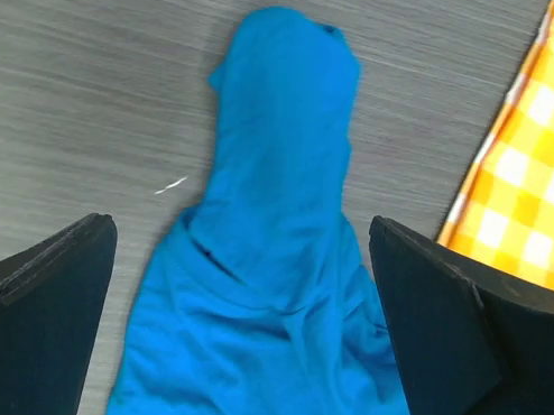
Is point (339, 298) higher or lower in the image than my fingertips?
lower

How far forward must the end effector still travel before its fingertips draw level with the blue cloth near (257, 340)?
2.3 cm

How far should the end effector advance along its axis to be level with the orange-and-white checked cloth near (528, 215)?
11.0 cm

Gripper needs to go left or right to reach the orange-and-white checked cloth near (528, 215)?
right

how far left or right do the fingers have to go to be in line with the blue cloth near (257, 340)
0.7 cm to the right

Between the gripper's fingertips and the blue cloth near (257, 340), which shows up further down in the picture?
the blue cloth near (257, 340)

